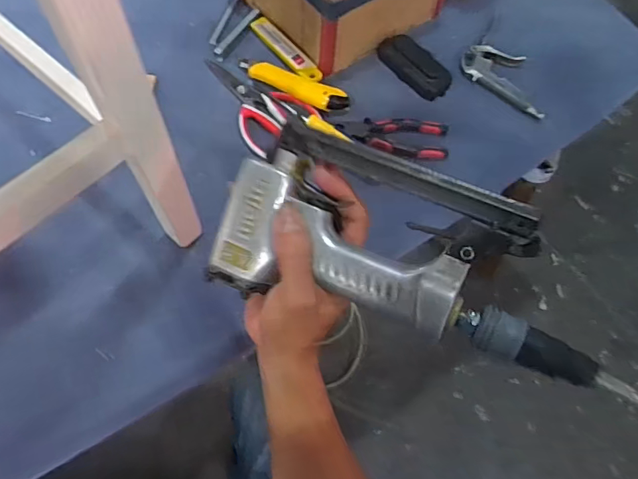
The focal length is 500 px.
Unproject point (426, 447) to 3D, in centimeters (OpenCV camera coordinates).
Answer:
(26.7, 51.8, 124.5)

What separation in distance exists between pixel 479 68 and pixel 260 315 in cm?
56.4

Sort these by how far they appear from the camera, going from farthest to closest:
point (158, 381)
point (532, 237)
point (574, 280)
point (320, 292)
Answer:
point (574, 280)
point (158, 381)
point (320, 292)
point (532, 237)

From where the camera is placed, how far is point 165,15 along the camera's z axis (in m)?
0.729

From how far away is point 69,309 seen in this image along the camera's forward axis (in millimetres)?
527

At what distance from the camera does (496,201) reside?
298 mm

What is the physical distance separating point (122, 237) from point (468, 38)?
54.0 centimetres

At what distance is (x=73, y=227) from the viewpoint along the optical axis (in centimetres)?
55.1

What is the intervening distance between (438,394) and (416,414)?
10.8 centimetres

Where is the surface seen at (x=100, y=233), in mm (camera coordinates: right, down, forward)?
(-241, -6, 551)

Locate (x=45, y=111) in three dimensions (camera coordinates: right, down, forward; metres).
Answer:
(-0.347, -0.163, 0.634)

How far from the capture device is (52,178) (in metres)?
0.376

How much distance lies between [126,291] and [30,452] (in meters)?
0.180

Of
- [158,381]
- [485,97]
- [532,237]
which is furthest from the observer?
[485,97]

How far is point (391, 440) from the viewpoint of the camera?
1.295 meters

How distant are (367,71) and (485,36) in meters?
0.191

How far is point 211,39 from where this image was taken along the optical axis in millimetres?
706

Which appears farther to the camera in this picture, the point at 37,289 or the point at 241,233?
the point at 37,289

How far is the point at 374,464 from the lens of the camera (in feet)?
4.398

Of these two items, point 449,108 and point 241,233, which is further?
point 449,108

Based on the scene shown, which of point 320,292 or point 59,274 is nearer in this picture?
point 320,292

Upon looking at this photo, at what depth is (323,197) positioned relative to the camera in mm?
348

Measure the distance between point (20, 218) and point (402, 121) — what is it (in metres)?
0.438
